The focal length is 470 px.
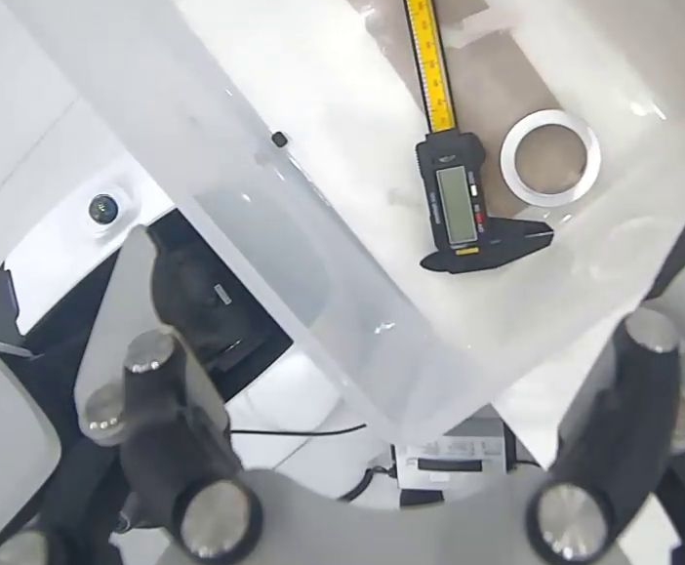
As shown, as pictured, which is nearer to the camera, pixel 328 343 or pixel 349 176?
pixel 328 343

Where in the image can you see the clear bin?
(101, 33)

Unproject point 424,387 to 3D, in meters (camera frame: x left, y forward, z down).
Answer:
(-0.038, 0.217, 0.047)

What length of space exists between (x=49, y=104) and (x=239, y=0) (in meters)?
1.176

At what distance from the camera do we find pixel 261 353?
0.837 meters

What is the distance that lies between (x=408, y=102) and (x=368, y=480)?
1112mm

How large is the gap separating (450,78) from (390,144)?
0.161ft

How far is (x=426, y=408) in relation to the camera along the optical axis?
19.8 cm

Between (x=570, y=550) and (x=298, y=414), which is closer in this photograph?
(x=570, y=550)

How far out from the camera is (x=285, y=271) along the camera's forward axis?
212 millimetres

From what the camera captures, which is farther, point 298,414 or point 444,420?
point 298,414

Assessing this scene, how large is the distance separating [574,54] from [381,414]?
195mm

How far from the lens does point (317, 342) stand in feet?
0.639

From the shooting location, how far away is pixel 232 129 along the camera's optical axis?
267mm

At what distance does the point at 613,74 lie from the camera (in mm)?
206

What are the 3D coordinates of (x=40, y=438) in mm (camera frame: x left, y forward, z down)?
(249, 431, 128)

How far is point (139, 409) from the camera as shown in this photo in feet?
0.273

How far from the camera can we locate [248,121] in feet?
0.910
